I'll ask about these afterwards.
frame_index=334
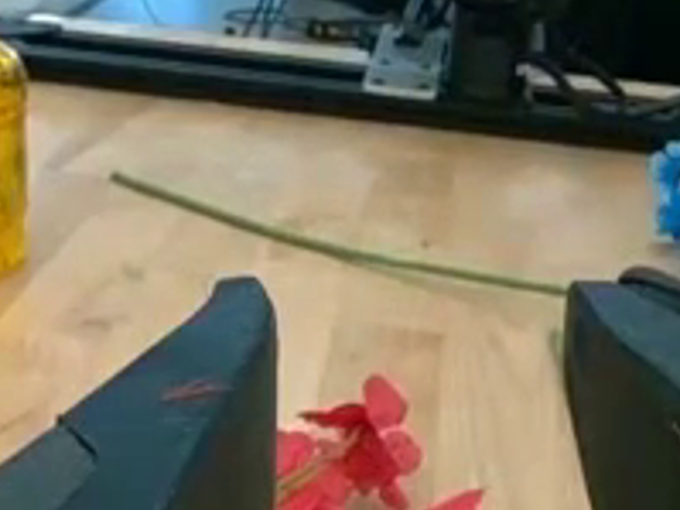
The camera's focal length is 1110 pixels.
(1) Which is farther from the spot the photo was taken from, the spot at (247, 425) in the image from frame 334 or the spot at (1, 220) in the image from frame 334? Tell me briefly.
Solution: the spot at (1, 220) in the image from frame 334
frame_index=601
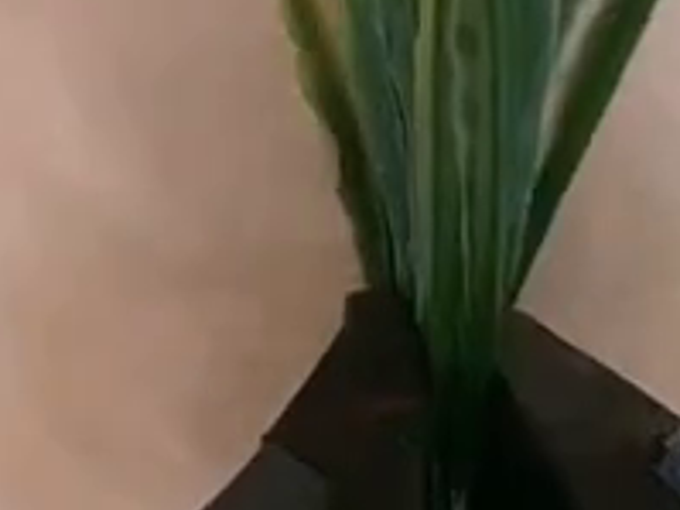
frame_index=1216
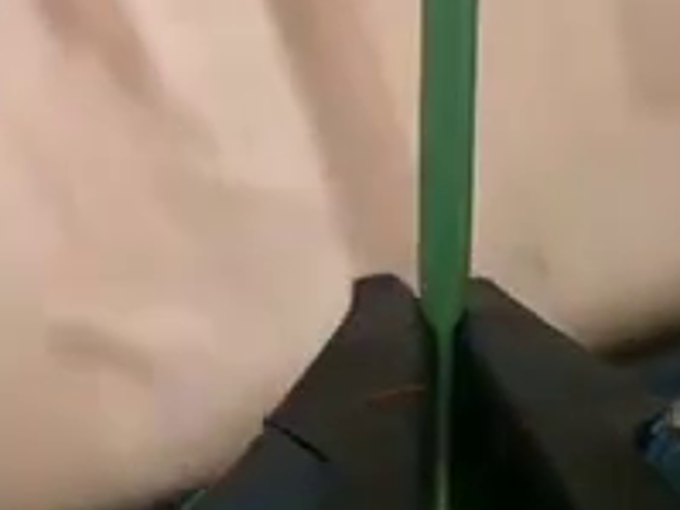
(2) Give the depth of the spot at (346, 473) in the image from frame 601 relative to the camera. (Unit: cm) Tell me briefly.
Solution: 6.9cm, roughly.
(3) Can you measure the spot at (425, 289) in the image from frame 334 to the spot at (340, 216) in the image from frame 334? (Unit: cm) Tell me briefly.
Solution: About 8.9cm, straight-line.
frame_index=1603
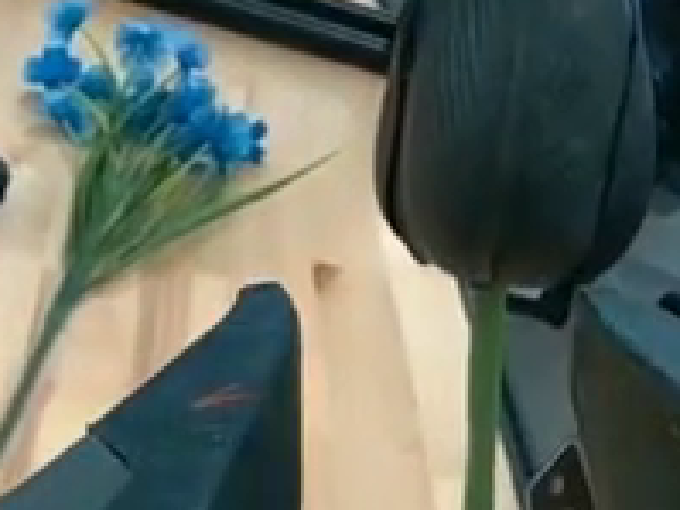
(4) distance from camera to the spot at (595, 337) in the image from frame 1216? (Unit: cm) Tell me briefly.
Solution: 35.9cm or so.
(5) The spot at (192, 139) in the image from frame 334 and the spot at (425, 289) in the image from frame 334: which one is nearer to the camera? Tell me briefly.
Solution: The nearer one is the spot at (425, 289) in the image from frame 334.
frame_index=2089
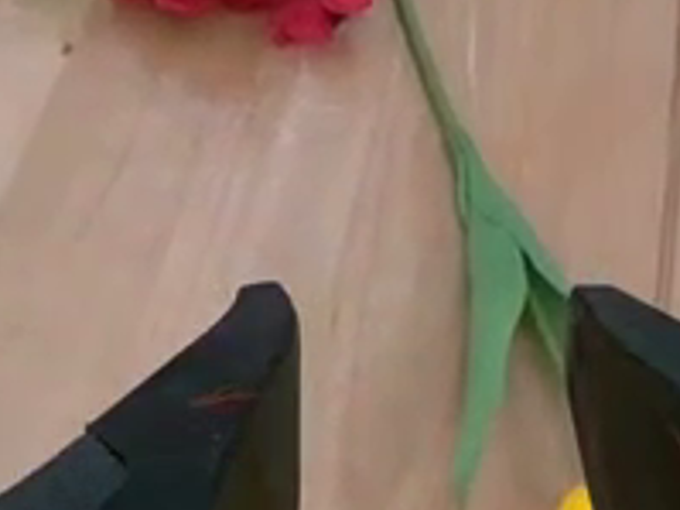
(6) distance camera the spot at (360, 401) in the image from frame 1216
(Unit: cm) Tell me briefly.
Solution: I'd say 7.9cm.
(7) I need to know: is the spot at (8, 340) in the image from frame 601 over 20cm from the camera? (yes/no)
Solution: no
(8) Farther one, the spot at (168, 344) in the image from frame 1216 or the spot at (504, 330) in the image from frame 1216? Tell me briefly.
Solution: The spot at (168, 344) in the image from frame 1216 lies farther out.
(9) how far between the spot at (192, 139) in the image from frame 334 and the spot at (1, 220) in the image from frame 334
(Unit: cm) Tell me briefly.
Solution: Roughly 22.0cm in a straight line.
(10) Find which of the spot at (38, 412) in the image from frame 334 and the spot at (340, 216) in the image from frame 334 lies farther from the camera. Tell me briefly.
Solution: That's the spot at (340, 216) in the image from frame 334.
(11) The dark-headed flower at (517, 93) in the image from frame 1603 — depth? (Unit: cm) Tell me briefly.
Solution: Around 12.2cm.
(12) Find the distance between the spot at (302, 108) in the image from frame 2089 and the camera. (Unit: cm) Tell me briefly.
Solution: It's about 33.5cm away.
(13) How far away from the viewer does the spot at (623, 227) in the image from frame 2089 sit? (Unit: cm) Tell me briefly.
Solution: About 33.9cm from the camera.
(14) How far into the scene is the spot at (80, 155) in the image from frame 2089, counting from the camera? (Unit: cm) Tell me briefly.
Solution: That's 31.4cm.
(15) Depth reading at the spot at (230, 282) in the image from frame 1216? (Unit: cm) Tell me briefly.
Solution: Depth: 33.8cm.
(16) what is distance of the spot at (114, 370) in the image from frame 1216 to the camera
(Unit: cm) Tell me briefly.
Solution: That's 34.6cm.
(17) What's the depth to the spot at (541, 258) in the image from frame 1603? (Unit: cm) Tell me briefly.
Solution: Looks like 13.0cm.
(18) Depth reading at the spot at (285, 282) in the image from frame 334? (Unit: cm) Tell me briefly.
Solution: The camera is 53.2cm from the spot at (285, 282) in the image from frame 334.
